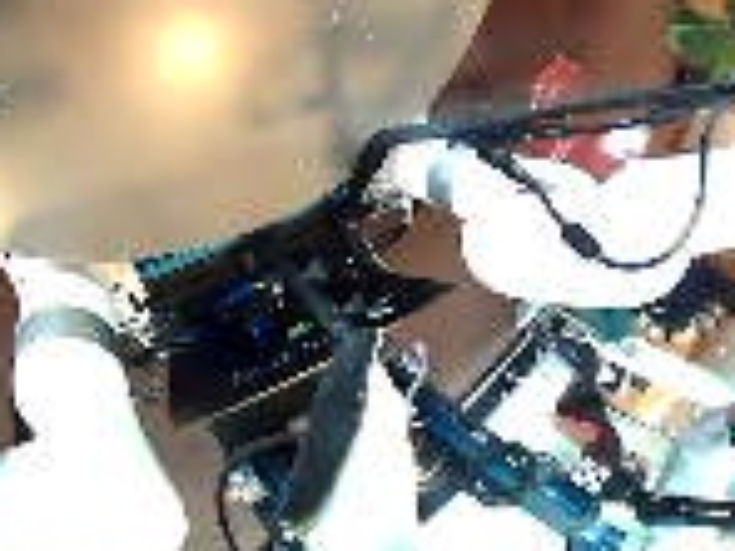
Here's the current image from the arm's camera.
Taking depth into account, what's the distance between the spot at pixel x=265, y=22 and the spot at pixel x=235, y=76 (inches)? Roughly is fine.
Around 2 inches

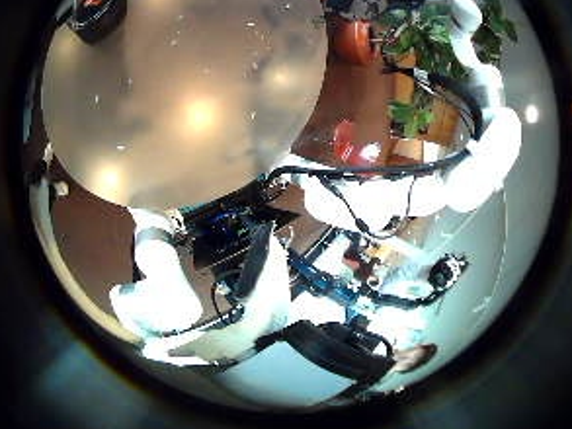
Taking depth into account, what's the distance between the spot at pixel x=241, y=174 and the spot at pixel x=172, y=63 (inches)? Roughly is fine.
Around 12 inches

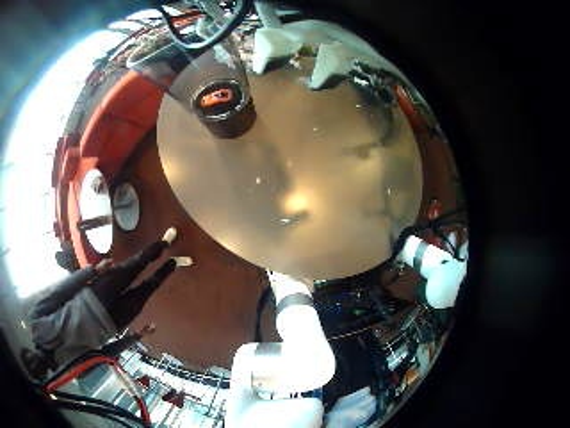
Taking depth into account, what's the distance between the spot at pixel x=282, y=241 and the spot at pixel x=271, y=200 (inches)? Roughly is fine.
Around 4 inches

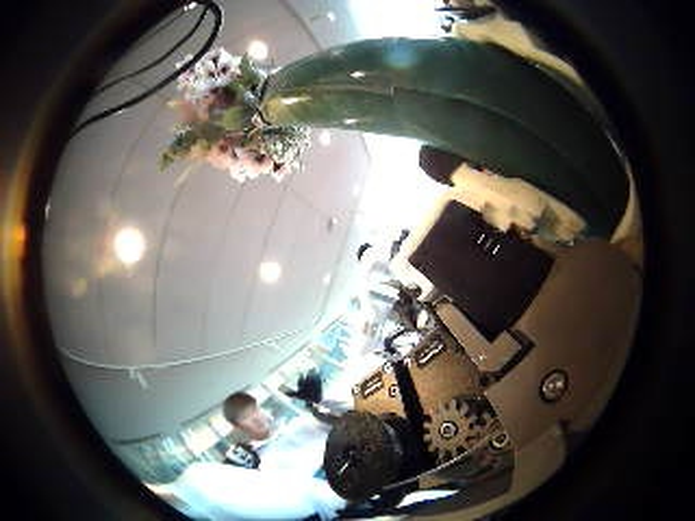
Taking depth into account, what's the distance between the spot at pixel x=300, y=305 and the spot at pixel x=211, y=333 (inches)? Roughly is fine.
Around 65 inches

